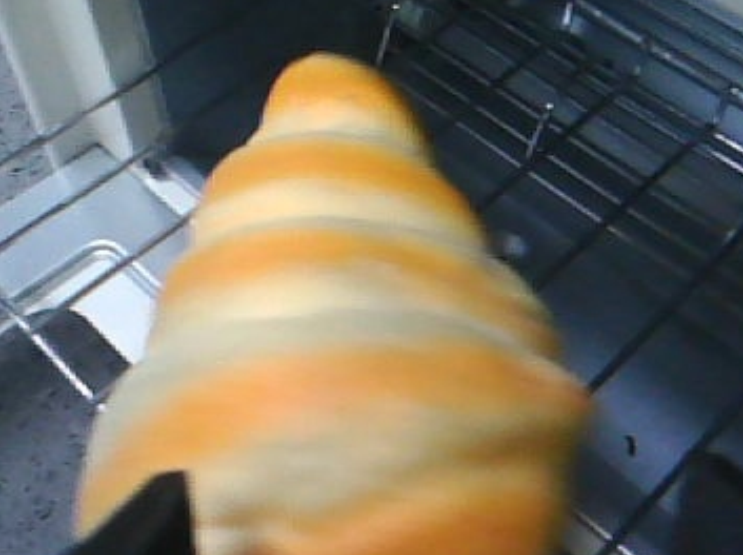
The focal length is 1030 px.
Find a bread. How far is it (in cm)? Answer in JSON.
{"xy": [363, 404], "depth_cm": 14.9}
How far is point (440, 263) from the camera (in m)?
0.170
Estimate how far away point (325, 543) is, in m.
0.136
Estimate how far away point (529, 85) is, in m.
0.328
